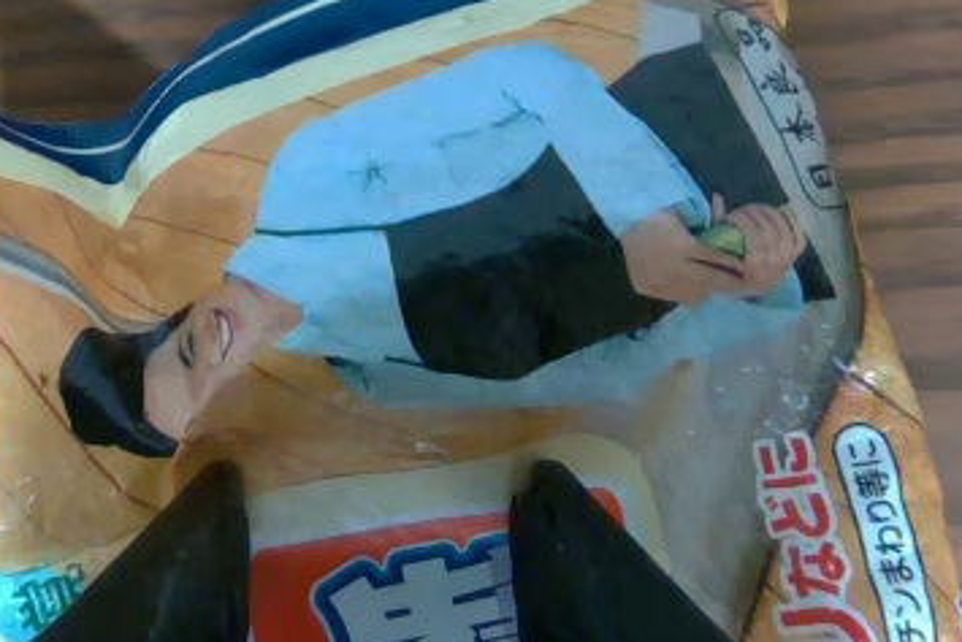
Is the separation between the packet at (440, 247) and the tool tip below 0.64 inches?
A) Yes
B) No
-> B) No
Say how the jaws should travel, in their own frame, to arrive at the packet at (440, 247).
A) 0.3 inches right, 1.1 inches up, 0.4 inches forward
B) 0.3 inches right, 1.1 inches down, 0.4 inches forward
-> A) 0.3 inches right, 1.1 inches up, 0.4 inches forward
